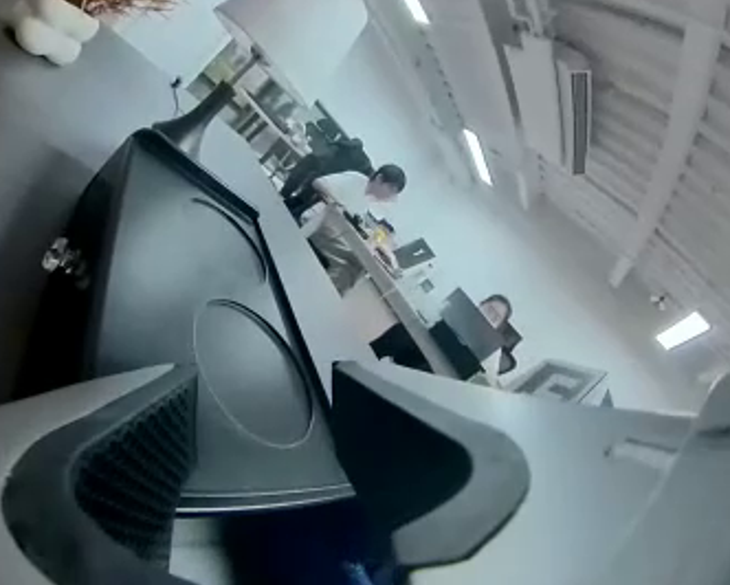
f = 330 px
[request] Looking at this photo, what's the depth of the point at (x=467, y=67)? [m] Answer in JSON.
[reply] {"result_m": 3.0}
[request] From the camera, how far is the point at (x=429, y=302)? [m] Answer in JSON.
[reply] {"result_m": 1.7}
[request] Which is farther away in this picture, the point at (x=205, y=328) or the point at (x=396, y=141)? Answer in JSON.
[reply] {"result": "point at (x=396, y=141)"}
